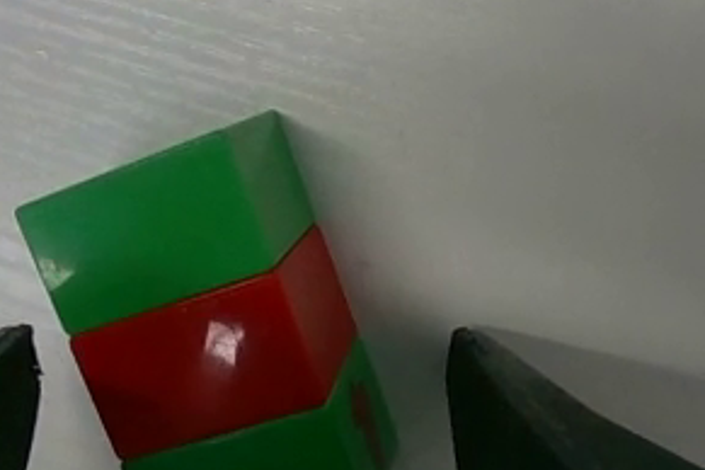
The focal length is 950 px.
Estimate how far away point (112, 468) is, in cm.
17.1
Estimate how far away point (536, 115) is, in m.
0.141
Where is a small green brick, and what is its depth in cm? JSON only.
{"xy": [197, 216], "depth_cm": 12.2}
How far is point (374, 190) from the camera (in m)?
0.149
